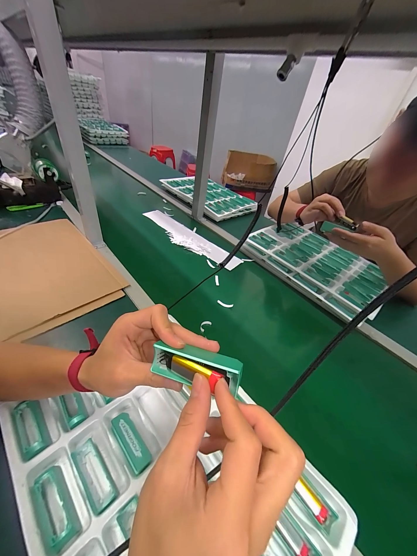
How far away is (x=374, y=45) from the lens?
1.145ft

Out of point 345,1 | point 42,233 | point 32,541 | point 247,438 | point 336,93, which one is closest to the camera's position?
point 247,438

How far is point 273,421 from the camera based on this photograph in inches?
5.62

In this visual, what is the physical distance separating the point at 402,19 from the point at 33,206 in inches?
41.91

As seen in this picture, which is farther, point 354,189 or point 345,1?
point 354,189

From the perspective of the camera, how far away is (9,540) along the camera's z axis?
9.75 inches

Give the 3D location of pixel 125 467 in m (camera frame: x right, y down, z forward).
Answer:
(-0.117, 0.266, 0.295)

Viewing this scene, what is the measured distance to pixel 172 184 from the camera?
3.634 ft

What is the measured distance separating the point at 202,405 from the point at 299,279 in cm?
60.4

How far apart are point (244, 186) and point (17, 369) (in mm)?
2199

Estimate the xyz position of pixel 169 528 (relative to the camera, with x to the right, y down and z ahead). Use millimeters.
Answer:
(-21, 134, 112)

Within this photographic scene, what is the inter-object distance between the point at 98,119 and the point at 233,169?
1272 millimetres

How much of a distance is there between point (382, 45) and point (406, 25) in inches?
1.17

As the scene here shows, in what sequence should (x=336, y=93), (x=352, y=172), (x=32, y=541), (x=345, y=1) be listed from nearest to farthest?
(x=32, y=541) < (x=345, y=1) < (x=352, y=172) < (x=336, y=93)

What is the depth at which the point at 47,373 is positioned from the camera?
0.26 meters

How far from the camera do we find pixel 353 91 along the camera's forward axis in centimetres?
94.9

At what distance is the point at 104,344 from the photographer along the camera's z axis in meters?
0.21

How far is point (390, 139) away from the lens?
608 mm

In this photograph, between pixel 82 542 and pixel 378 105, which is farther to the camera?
pixel 378 105

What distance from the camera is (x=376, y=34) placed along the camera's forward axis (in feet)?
1.09

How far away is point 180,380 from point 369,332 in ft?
1.93

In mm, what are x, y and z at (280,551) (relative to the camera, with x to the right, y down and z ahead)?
(89, 340, 261)

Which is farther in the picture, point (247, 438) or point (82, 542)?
point (82, 542)
